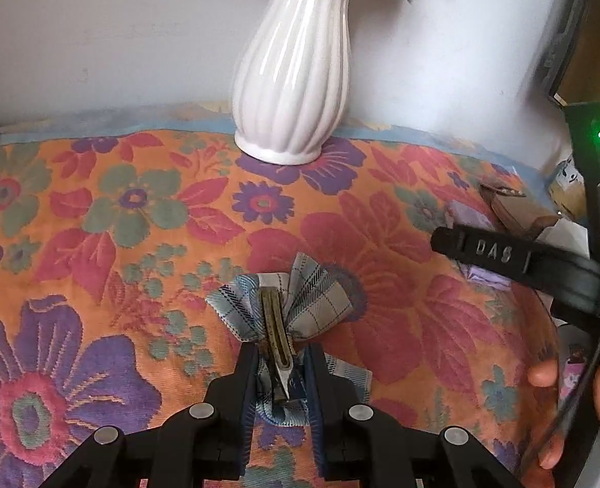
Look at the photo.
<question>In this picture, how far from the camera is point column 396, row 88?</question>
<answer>about 353 millimeters</answer>
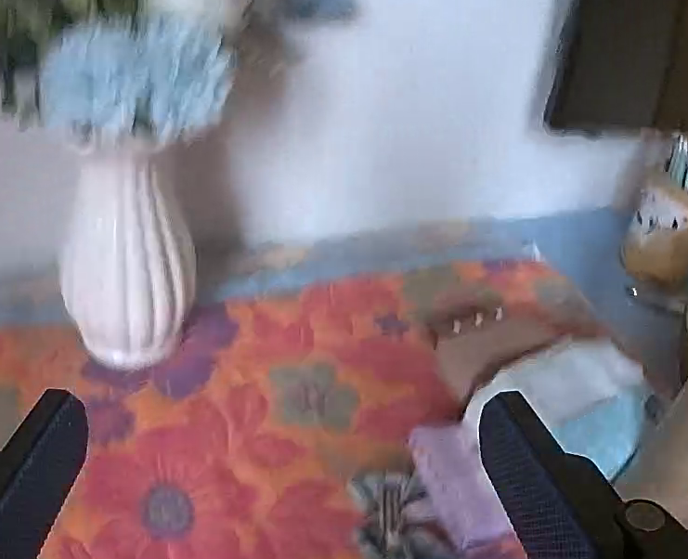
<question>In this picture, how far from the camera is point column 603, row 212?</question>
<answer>about 710 millimeters</answer>
